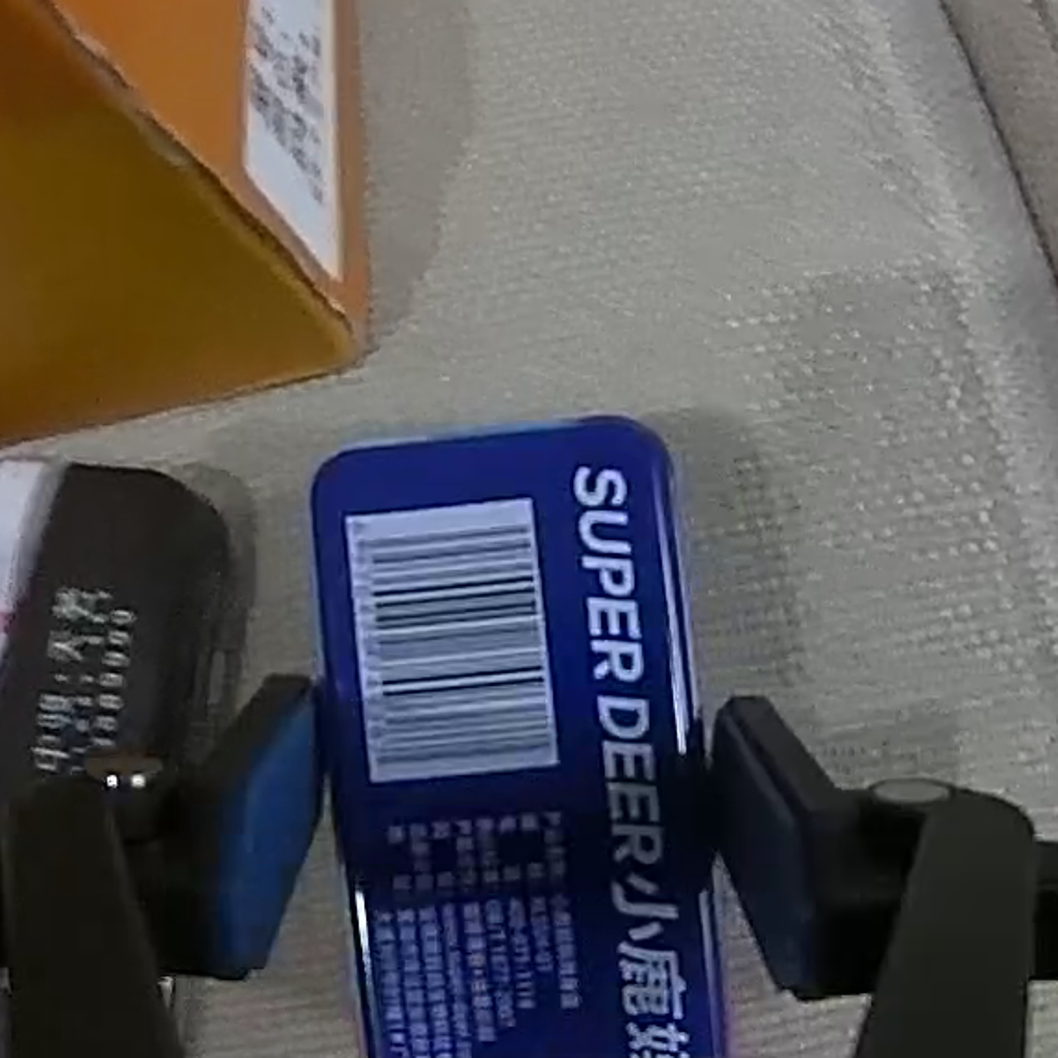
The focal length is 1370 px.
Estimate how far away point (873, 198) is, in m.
0.198
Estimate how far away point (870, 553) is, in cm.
17.9
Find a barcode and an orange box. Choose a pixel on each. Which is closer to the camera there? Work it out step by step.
Barcode: at (448, 587), depth ≈ 12.8 cm
Orange box: at (6, 152), depth ≈ 15.2 cm
Compare the depths: 12.8 < 15.2
Closer: barcode
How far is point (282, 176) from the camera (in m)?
0.188
